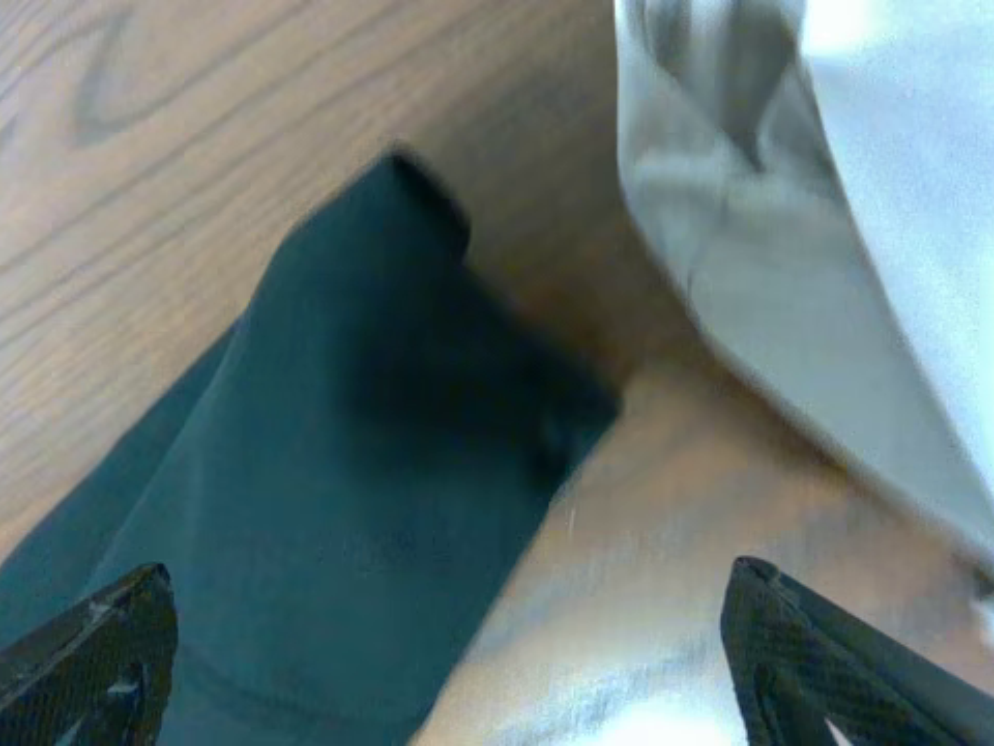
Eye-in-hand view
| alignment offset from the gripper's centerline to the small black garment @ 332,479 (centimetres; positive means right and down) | (-2.9, 2.8) |
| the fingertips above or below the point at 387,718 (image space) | above |
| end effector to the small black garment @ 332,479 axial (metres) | 0.076 |
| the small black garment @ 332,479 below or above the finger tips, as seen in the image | above |
